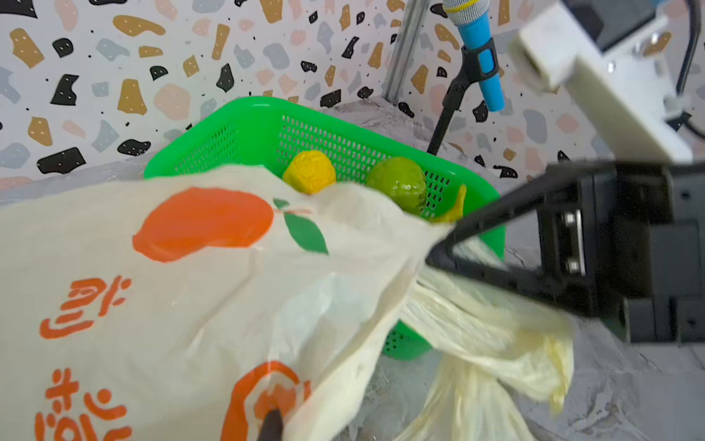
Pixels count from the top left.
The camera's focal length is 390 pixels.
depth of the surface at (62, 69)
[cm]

42.8 cm

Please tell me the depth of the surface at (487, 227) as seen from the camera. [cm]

21.4 cm

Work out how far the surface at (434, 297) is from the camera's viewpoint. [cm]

22.6 cm

